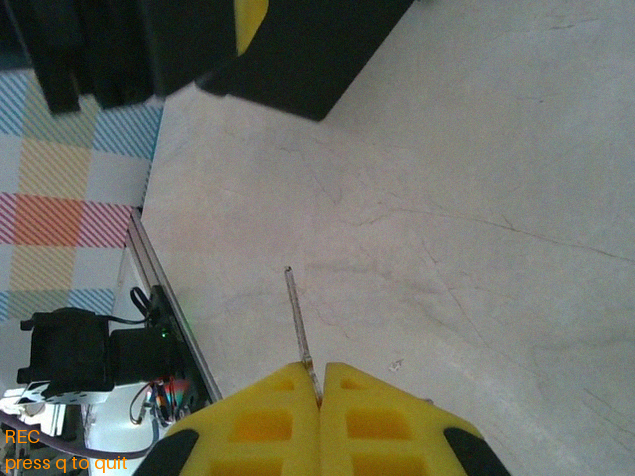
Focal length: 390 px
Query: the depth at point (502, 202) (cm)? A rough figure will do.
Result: 16
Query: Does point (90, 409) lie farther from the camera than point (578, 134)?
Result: Yes
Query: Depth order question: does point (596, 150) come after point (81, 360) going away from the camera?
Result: No
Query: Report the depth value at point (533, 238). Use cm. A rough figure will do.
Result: 15
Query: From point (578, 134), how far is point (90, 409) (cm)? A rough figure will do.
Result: 103
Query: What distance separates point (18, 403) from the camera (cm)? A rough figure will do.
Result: 34
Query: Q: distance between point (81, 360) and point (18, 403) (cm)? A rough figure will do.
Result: 6
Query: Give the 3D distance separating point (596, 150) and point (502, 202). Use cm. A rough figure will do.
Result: 4
